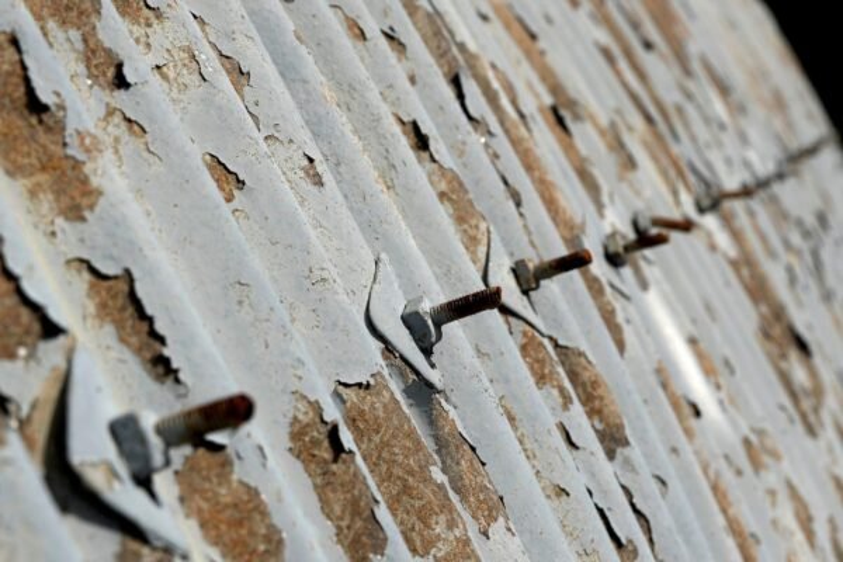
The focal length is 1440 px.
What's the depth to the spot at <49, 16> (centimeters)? 42.3
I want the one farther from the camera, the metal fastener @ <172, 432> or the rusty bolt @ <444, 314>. rusty bolt
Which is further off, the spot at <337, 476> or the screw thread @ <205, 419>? spot at <337, 476>
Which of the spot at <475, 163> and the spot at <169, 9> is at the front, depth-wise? spot at <169, 9>
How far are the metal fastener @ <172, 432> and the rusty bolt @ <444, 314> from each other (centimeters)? 13.9
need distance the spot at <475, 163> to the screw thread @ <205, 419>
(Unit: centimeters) 26.7
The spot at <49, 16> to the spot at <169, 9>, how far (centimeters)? 5.3
